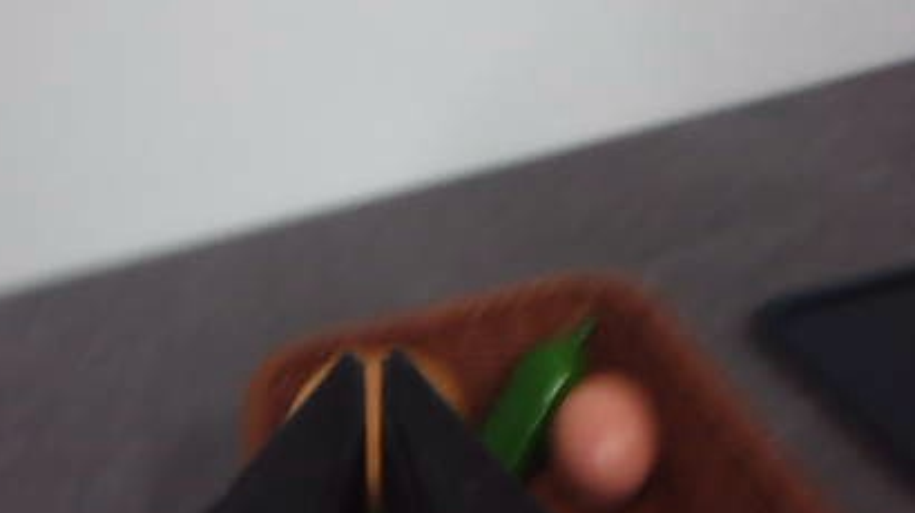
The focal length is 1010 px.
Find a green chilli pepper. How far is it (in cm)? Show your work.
Position in the image: (547, 371)
Endpoints: (511, 375), (561, 401)
Span in pixels = √((561 - 511)² + (401 - 375)²) = 56 px
True span ≈ 2.5 cm
Distance = focal length · true span / span in pixels = 1010 · 2.5 / 56 = 45.1 cm
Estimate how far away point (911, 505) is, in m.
0.419
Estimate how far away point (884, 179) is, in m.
0.681
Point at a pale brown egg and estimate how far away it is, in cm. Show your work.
Position in the image: (608, 429)
Endpoints: (604, 375), (604, 505)
Span in pixels = 505 - 375 = 130 px
True span ≈ 5.6 cm
Distance = focal length · true span / span in pixels = 1010 · 5.6 / 130 = 43.5 cm
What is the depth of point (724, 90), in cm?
83.1
